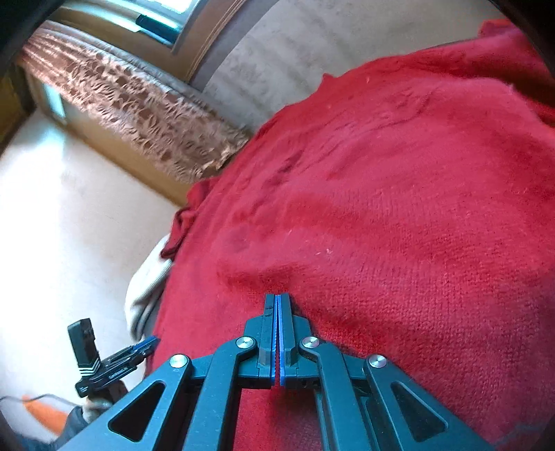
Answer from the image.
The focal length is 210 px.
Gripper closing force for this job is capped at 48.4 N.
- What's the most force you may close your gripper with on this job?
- I may close my gripper with at most 48.4 N.
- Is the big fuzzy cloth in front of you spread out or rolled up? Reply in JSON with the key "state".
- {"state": "spread out"}
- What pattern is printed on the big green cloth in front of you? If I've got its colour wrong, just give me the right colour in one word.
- Red
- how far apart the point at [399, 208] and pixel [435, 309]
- 0.056m
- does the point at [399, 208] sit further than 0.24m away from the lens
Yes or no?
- No
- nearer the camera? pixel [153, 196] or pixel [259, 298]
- Pixel [259, 298]
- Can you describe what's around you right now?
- A large red cloth with a soft, fuzzy texture is spread out in front of me, with some wrinkles in it. Behind it are a pale wall and a shiny patterned fabric hanging by what looks like a window. My own dark gripper is at the bottom of the view, and another black device is off to the lower left.
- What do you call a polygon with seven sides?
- A heptagon
